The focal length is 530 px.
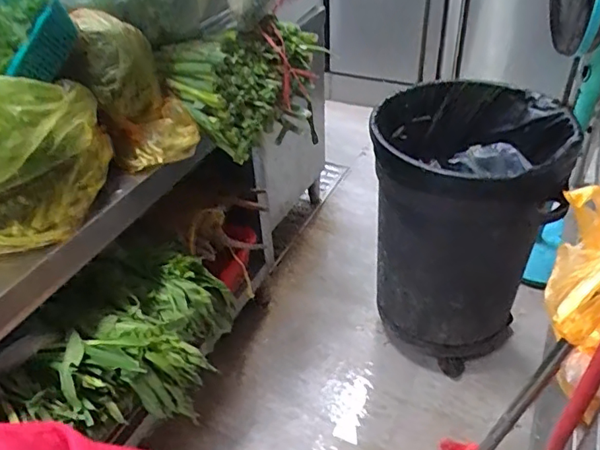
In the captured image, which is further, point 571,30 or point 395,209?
point 571,30

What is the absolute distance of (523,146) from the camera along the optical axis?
4.764 ft

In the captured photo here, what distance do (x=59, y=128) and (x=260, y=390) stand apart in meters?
1.018

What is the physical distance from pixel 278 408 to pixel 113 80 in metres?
1.011

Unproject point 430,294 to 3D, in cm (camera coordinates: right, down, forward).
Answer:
(36.1, 19.2, 145.1)

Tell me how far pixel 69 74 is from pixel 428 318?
1.099 metres

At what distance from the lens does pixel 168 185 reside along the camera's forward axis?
109.8 cm

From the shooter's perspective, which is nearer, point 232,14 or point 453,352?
point 232,14

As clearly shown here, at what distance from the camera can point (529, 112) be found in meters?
1.370

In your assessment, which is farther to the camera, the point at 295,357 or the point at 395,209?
the point at 295,357

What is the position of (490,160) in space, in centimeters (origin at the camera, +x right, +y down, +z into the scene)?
(53.4, -18.1, 147.6)

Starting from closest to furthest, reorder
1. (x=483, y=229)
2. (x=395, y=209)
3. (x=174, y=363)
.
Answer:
(x=174, y=363) → (x=483, y=229) → (x=395, y=209)

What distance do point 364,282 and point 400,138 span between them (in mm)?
589

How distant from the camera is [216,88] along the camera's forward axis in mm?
1090

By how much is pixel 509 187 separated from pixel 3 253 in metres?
1.033

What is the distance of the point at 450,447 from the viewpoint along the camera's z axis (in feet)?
3.296

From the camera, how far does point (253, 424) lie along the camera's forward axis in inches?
58.19

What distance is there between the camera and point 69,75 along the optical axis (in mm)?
916

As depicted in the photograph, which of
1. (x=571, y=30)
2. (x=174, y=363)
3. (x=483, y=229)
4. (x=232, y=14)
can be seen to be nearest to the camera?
(x=174, y=363)

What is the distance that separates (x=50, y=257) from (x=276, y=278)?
1148 millimetres

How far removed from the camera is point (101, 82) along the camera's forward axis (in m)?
1.023

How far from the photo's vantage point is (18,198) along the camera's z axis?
0.854 meters

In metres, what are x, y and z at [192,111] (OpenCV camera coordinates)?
(-0.223, -0.236, 1.089)
